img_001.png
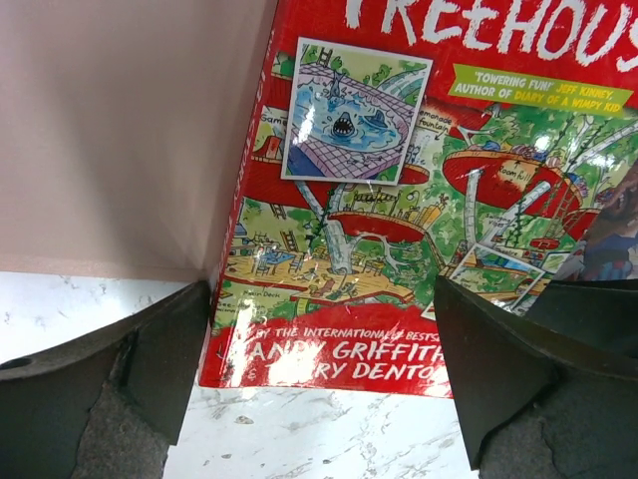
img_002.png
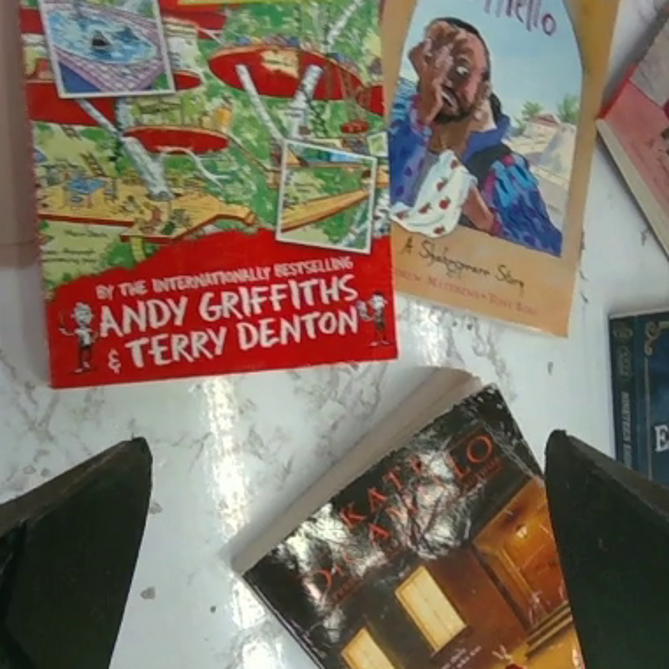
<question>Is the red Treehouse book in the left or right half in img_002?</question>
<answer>left</answer>
